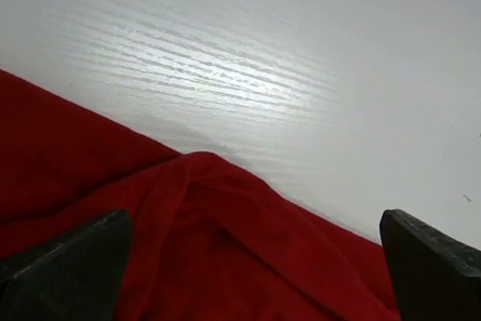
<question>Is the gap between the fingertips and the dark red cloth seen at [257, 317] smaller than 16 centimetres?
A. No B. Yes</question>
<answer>B</answer>
